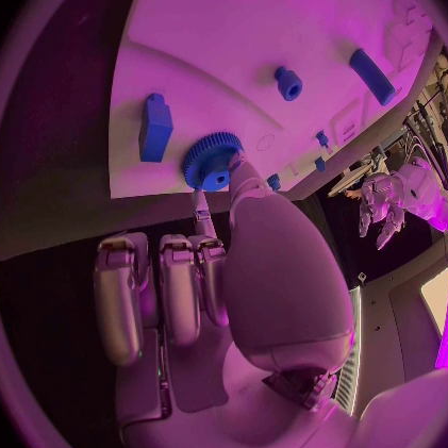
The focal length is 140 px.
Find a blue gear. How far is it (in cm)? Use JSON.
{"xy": [209, 162], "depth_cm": 11.4}
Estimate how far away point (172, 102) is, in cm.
7.0
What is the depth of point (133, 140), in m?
0.076
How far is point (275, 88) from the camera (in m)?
0.076
